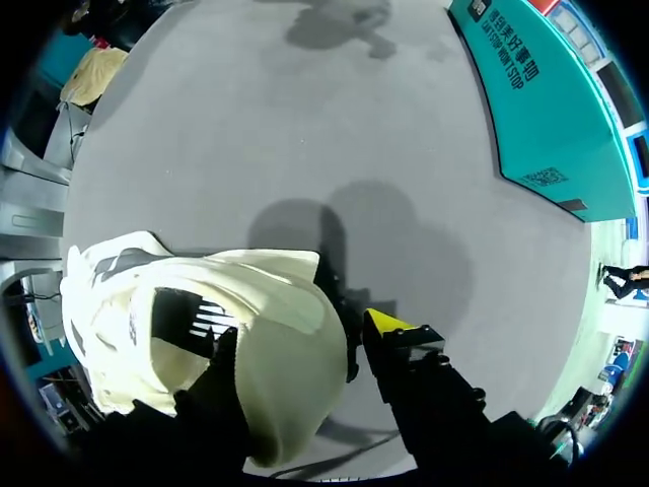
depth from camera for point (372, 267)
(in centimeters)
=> Somewhere near 15.3 centimeters.
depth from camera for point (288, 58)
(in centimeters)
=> Somewhere near 16.0 centimeters.
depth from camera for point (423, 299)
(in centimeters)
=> Somewhere near 15.2 centimeters.
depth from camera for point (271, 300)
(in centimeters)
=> Somewhere near 7.6 centimeters.
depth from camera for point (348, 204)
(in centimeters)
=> Somewhere near 15.4 centimeters.
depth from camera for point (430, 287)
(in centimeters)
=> Somewhere near 15.3 centimeters.
